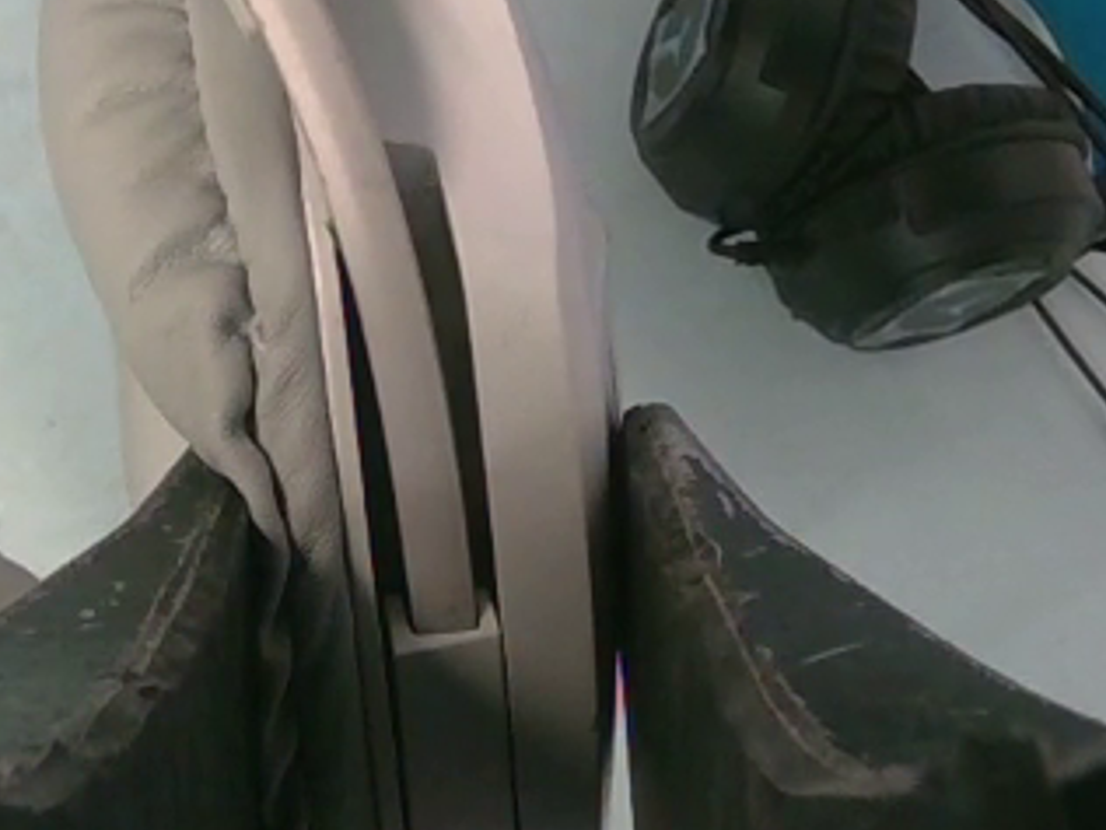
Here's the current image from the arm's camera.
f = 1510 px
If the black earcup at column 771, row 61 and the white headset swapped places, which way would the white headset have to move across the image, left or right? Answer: Right.
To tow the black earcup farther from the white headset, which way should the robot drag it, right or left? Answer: Right.
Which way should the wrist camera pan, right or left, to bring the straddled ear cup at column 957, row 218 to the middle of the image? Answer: Right.
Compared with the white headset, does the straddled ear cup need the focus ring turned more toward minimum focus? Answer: No.
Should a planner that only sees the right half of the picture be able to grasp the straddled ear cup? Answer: Yes.
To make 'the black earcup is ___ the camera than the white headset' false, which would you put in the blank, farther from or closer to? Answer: Closer to.
